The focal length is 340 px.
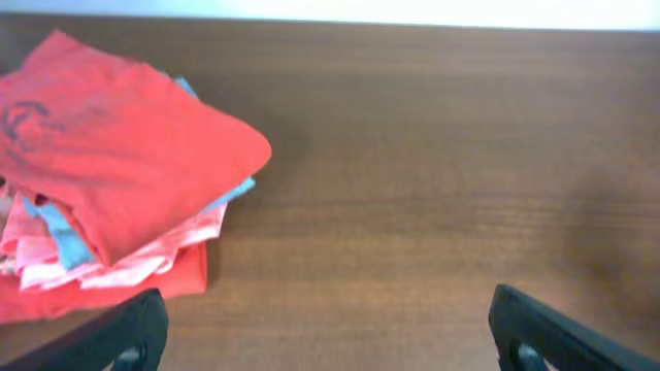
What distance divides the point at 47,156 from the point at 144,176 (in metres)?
0.07

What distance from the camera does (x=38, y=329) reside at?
29.6 centimetres

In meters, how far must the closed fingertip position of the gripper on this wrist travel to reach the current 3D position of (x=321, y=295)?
0.24

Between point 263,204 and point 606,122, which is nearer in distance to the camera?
point 263,204

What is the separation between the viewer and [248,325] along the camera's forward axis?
308 mm

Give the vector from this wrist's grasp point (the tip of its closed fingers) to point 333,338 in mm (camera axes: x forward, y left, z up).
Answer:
(211, -3, -106)

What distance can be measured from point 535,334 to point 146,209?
24.9 cm

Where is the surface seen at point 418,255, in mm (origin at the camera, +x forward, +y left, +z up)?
(356, -92, -73)

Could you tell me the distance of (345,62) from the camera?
0.53 m

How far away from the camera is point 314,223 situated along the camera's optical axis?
369 mm

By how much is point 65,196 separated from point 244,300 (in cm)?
17.1

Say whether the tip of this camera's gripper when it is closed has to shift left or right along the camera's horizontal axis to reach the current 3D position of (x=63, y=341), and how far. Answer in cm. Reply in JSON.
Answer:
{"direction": "left", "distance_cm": 5.1}

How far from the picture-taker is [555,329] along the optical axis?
0.07 meters

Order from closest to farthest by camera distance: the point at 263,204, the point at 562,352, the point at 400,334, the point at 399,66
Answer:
the point at 562,352 < the point at 400,334 < the point at 263,204 < the point at 399,66

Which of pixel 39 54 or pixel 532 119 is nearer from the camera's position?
pixel 39 54

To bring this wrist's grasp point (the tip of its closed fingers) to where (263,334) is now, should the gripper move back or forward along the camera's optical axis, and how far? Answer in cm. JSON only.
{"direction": "forward", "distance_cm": 20.9}

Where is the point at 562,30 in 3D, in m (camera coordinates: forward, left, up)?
(0.620, -0.433, 0.292)

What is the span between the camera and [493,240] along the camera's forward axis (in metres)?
0.37

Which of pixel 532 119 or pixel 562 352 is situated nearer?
pixel 562 352

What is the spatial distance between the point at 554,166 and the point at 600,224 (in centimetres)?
8.7

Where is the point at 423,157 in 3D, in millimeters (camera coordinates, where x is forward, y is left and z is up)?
(430, -118, 37)

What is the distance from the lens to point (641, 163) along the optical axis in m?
0.45

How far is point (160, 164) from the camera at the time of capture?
26.5 centimetres

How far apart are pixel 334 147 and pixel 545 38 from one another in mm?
473

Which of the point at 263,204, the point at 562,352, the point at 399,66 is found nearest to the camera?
the point at 562,352

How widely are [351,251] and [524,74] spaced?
0.43 meters

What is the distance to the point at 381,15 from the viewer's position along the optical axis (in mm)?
595
